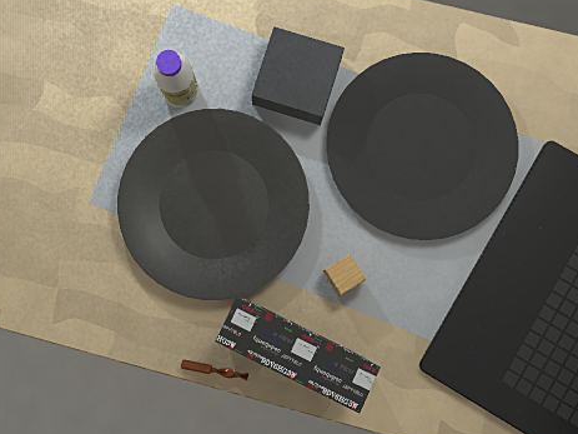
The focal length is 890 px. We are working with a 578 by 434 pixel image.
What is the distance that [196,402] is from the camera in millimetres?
2058

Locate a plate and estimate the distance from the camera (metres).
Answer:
[212, 204], 1.180 metres

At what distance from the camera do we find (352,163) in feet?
3.875

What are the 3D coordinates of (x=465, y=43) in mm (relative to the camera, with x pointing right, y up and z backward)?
(238, 235, -1210)

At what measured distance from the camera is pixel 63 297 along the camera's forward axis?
1.169 meters

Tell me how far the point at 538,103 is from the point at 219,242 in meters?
0.464

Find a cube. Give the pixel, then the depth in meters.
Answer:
(345, 274), 1.140 meters

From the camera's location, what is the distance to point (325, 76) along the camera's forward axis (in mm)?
1145

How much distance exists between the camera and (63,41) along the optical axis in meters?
1.202

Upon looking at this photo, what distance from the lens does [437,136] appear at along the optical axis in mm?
1193

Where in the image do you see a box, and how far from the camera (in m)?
(298, 354), 0.976 m

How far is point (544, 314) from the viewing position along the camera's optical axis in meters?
1.164

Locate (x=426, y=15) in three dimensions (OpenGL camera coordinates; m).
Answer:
(0.187, 0.274, -1.213)

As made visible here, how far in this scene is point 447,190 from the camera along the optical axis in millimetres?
1186

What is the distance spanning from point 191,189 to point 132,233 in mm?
97

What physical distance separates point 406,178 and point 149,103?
360 millimetres

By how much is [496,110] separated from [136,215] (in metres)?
0.494
